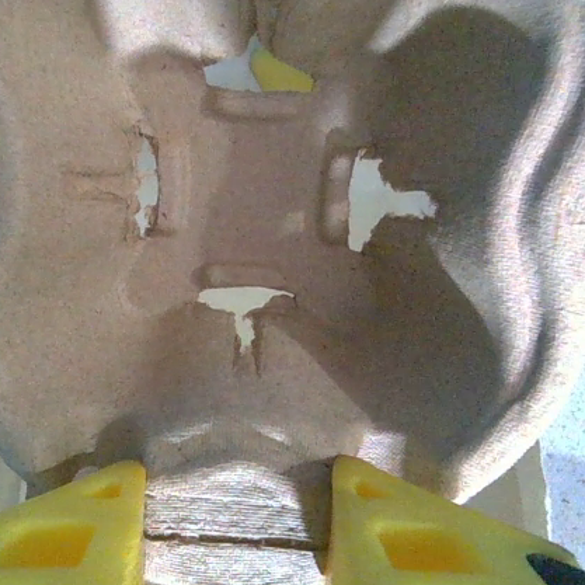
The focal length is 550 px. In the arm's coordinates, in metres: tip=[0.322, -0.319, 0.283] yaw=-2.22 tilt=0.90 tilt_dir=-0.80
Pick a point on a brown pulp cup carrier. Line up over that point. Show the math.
Brown pulp cup carrier: pixel (243, 211)
Where the gripper would land: (236, 494)
Offset right in the image ≈ 0.003 m
Offset up in the image ≈ 0.061 m
Image right, in the arm's axes = (cos(yaw), sin(yaw)) = (cos(-2.22), sin(-2.22)) = (-0.605, -0.797)
Image up, in the arm's axes = (-sin(yaw), cos(yaw)) = (0.797, -0.605)
Move = offset right * image right + offset up * image up = 0.003 * (-0.605, -0.797) + 0.061 * (0.797, -0.605) = (0.047, -0.039) m
Goal = tip + move = (0.322, -0.319) + (0.047, -0.039) = (0.369, -0.358) m
Distance to move = sqrt(0.047^2 + (-0.039)^2) = 0.061 m
Already lined up (within 0.02 m)? 0.061 >= 0.02, so no
